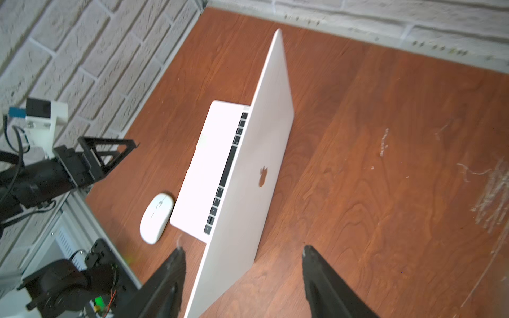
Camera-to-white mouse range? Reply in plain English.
Maybe 0.424 m.
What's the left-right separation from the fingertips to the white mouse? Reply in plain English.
0.217 m to the left, roughly.
